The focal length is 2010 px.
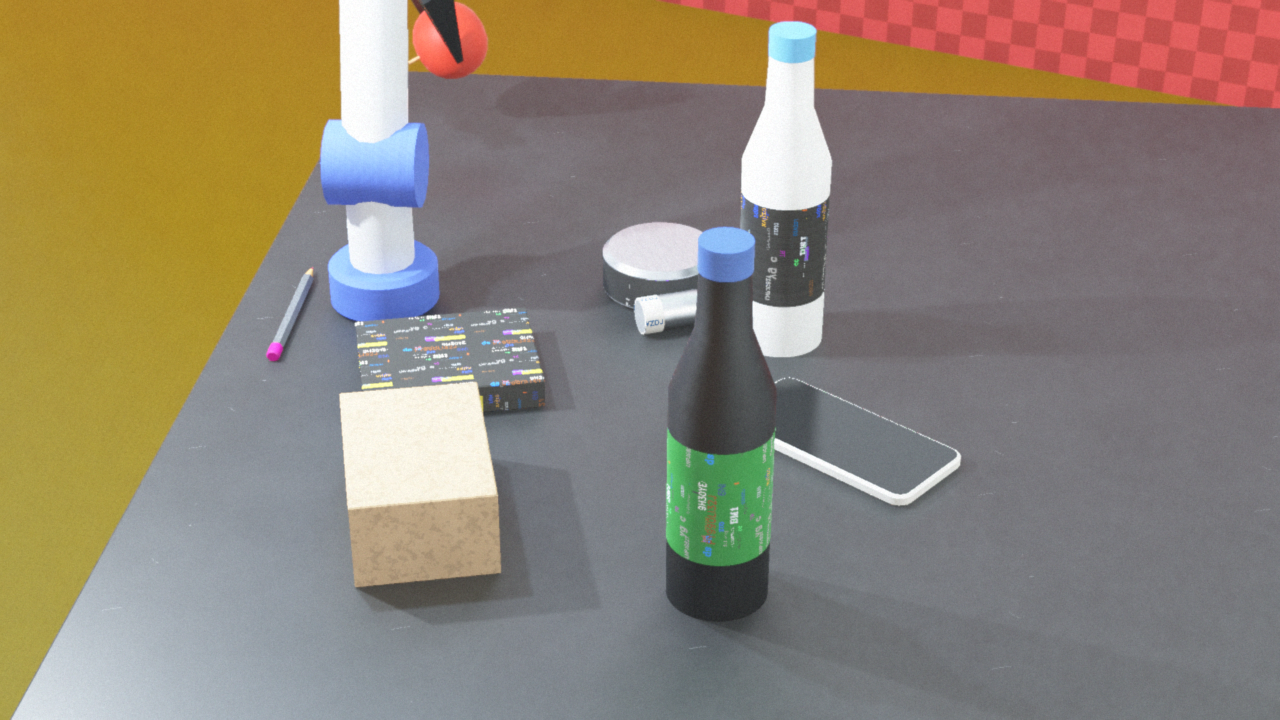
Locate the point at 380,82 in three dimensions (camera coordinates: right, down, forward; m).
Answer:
(-0.178, -0.190, 1.380)

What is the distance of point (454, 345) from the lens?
1.38 meters

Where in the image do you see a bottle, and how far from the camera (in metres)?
(788, 200), 1.344 metres

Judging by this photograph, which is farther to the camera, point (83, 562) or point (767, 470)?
point (83, 562)

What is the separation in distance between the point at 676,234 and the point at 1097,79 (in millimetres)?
2847

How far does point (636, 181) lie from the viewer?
164.6 cm

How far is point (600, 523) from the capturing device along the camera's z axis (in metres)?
1.24

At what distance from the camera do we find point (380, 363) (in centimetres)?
135.8

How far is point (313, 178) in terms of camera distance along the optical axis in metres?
1.65

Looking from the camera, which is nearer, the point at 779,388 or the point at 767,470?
the point at 767,470

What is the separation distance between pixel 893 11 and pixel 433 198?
9.247 feet

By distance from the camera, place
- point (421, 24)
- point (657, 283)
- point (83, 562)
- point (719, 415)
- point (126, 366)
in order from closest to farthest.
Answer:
point (719, 415) → point (657, 283) → point (421, 24) → point (83, 562) → point (126, 366)

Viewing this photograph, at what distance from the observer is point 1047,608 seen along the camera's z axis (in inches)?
45.90

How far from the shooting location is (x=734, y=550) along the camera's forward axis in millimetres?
1130

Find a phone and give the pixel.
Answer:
(857, 444)

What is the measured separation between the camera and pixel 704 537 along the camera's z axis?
3.692 feet

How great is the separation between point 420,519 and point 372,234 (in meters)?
0.32

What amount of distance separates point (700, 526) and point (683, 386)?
8.5 cm

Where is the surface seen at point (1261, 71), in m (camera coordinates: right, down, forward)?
(1.229, -0.571, 3.980)
